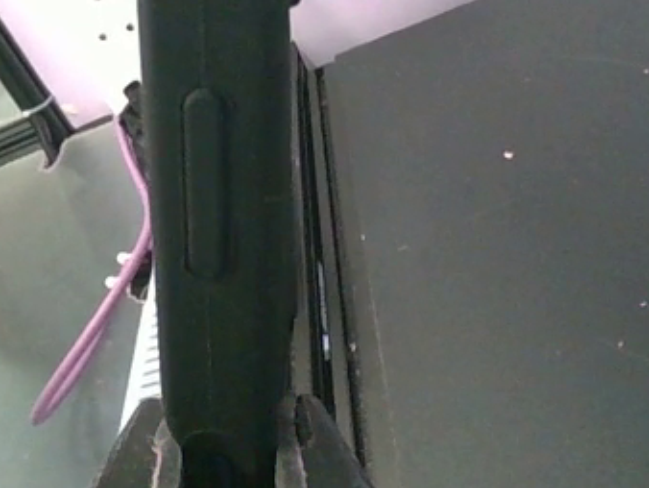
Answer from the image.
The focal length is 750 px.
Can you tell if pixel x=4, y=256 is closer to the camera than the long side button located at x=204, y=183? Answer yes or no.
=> No
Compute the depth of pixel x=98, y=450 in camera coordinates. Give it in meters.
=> 0.469 meters
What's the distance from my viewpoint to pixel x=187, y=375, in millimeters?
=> 76 millimeters
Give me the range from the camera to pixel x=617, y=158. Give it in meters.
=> 0.496 meters
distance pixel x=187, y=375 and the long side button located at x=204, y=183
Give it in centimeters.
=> 2.1 centimeters
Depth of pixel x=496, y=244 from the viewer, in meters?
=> 0.479 meters
